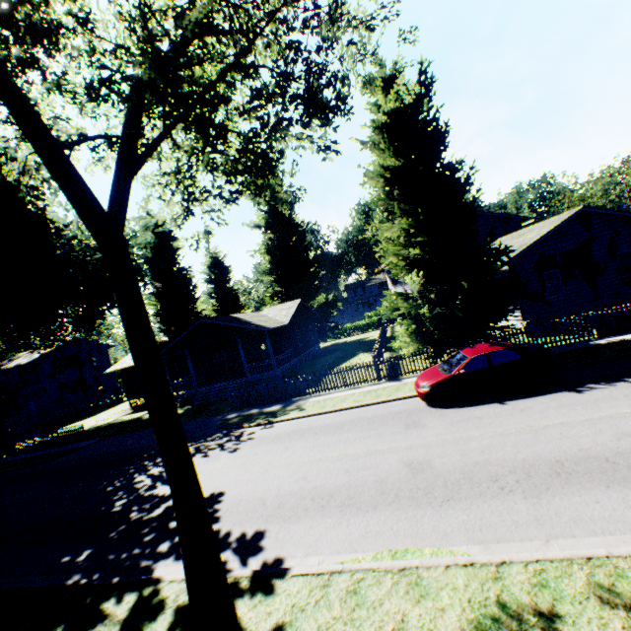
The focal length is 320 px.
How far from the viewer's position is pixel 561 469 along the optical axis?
264 inches

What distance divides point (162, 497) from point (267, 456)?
11.8 feet

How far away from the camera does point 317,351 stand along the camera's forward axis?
3838 cm

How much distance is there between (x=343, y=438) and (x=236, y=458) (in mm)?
4246

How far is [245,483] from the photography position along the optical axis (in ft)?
32.3

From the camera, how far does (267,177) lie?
19.2 feet

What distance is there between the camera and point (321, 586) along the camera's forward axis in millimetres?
5289

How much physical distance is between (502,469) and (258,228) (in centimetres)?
4061

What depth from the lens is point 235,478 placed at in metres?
10.4

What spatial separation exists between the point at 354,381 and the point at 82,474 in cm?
1473

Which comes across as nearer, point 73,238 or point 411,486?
point 411,486

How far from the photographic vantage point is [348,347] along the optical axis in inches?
1430

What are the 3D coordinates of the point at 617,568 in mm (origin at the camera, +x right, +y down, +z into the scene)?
(4134, 3460, 4316)

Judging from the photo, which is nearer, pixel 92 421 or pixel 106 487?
pixel 106 487

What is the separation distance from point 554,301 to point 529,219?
14164 mm

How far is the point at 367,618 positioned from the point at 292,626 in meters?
1.14

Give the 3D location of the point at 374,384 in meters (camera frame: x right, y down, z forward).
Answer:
(3.20, 3.73, 17.19)

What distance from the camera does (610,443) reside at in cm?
714

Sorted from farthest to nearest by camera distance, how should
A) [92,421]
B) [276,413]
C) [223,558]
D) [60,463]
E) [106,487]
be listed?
[92,421], [60,463], [276,413], [106,487], [223,558]

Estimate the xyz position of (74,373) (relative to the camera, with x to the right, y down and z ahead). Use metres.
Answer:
(-32.95, 7.88, 43.12)

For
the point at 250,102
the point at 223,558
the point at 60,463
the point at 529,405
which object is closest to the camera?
the point at 250,102

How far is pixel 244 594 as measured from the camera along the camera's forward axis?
5.55 meters

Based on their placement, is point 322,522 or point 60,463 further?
point 60,463
